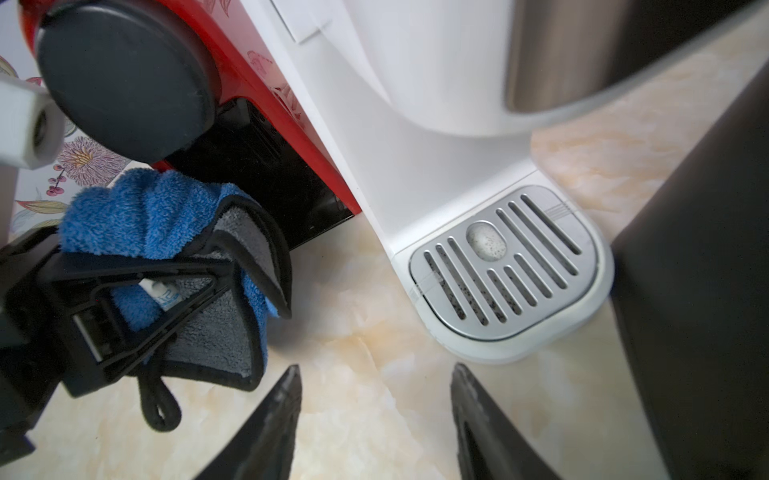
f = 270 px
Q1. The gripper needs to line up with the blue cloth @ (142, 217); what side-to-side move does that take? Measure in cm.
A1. 12.1 cm to the left

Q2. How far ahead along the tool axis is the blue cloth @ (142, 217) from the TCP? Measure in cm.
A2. approximately 6.3 cm

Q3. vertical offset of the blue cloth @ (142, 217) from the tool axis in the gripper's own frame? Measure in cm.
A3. 3.2 cm up

